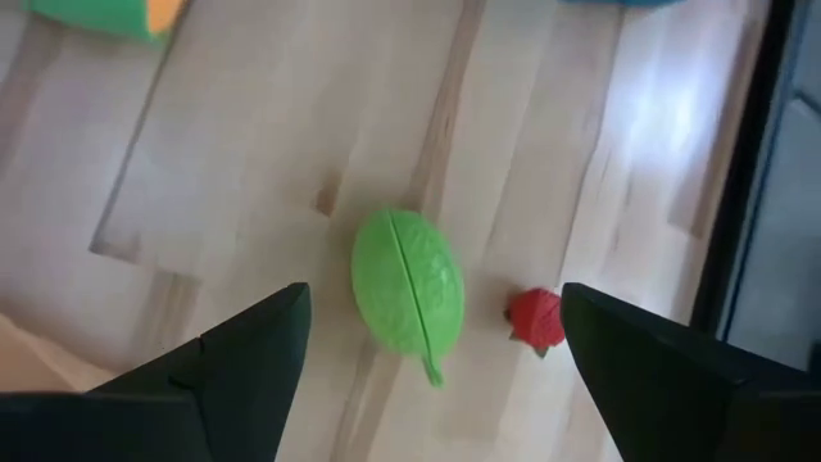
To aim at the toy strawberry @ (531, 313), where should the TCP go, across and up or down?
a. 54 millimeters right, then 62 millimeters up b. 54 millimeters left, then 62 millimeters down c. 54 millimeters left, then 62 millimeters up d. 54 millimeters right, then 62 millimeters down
d. 54 millimeters right, then 62 millimeters down
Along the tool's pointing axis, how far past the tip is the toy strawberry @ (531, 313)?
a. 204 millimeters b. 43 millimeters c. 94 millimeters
c. 94 millimeters
